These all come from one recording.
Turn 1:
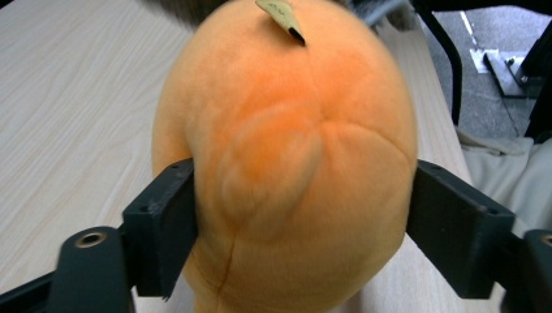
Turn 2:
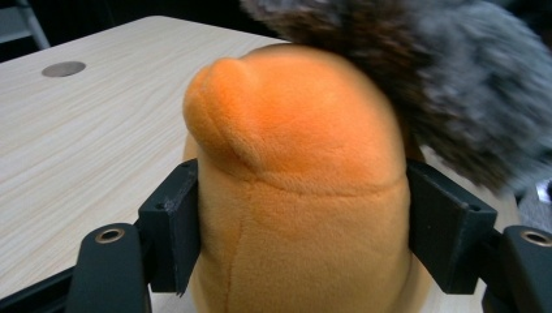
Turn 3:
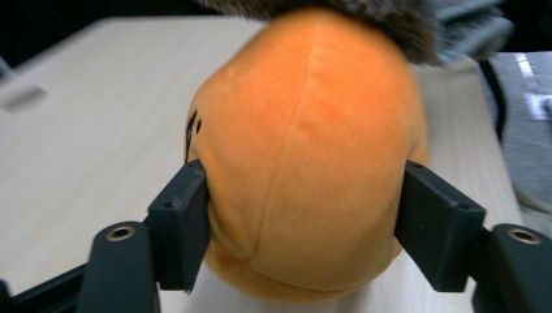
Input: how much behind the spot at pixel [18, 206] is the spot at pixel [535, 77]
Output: 1073 millimeters
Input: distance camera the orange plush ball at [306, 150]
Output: 73 millimeters
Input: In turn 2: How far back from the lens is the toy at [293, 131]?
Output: 68 millimeters
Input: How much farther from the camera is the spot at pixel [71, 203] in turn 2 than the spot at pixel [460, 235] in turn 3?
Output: 140 millimeters
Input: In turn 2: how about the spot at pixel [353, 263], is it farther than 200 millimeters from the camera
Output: No
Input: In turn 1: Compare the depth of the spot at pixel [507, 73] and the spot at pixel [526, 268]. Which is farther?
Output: The spot at pixel [507, 73]
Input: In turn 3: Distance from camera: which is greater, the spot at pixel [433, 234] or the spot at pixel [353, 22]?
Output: The spot at pixel [353, 22]
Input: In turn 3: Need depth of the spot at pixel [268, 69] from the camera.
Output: 85 millimeters
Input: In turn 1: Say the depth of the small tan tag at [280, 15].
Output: 79 millimeters
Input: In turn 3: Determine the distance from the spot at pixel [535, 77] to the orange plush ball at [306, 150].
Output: 1754 millimeters
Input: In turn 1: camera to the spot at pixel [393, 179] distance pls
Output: 78 millimeters
